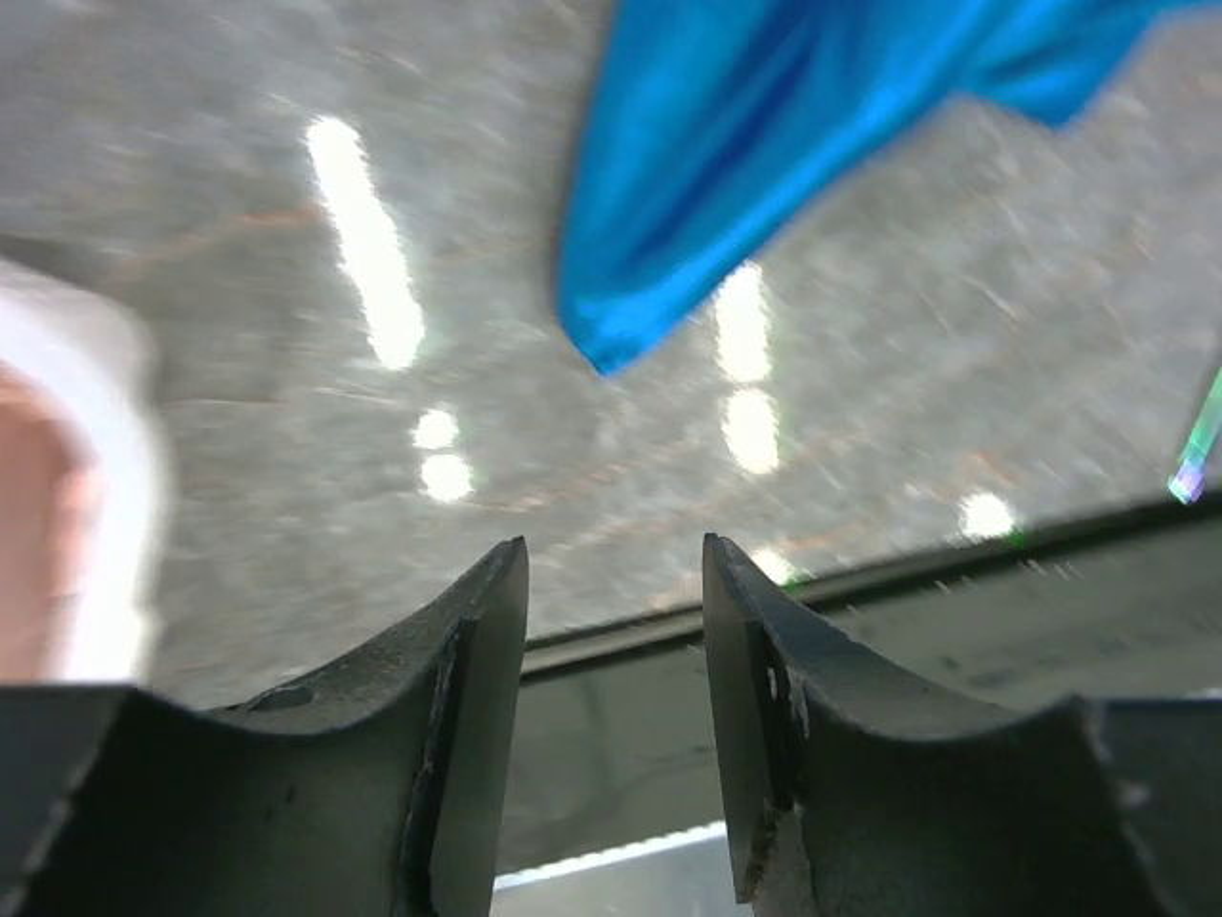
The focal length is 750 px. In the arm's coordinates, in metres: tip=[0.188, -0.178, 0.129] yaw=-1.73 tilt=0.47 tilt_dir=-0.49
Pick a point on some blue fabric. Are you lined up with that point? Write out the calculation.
Blue fabric: at (736, 106)
Spot straight below the gripper: (558, 366)
Gap right in the picture ≈ 0.055 m
Gap up in the picture ≈ 0.082 m
Picture right, in the arm's axes = (cos(yaw), sin(yaw)) = (cos(-1.73), sin(-1.73)) = (-0.159, -0.987)
Picture up, in the arm's axes = (-sin(yaw), cos(yaw)) = (0.987, -0.159)
Move = gap right × picture right + gap up × picture up = 0.055 × (-0.159, -0.987) + 0.082 × (0.987, -0.159) = (0.072, -0.067) m
Goal = tip + move = (0.188, -0.178) + (0.072, -0.067) = (0.260, -0.245) m
Distance to move = √(0.072² + (-0.067)²) = 0.098 m
Lined up (within 0.02 m)? 0.098 ≥ 0.02, so no
